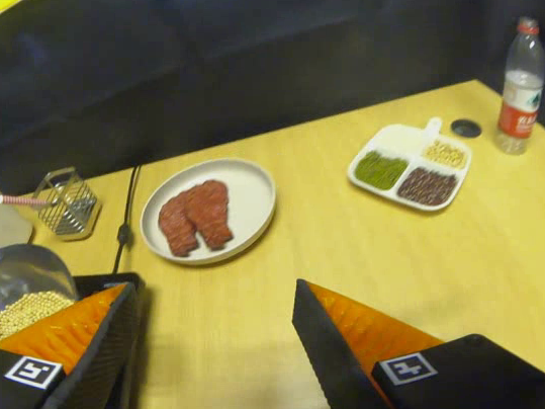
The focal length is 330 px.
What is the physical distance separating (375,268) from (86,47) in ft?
1.975

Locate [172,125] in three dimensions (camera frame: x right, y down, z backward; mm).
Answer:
(-195, -175, -594)

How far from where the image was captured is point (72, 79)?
1.573 feet

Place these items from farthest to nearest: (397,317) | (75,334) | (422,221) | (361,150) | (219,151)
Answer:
(219,151)
(361,150)
(422,221)
(397,317)
(75,334)

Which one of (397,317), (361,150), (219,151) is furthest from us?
(219,151)

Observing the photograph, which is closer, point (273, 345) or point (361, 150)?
point (273, 345)

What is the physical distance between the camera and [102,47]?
44.6 cm

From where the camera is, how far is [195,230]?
1.472 ft

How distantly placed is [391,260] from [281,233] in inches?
5.96

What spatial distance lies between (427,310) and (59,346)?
1.087 feet

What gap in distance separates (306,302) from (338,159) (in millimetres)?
398

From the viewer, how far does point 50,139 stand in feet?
1.857

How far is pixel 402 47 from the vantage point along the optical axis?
1.734ft

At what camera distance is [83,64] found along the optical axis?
1.516 ft

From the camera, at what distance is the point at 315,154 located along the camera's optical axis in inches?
21.06

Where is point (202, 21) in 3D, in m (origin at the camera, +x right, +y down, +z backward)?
(-0.107, -0.344, -0.452)

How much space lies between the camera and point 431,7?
46.9 cm

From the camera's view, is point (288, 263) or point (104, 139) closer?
point (288, 263)

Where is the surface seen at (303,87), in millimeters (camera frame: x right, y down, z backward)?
(65, -245, -573)

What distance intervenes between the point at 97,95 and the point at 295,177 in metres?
0.410

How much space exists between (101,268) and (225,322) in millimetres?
220

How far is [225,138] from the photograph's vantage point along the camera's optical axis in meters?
0.634

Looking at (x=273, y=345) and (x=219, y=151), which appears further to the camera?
(x=219, y=151)
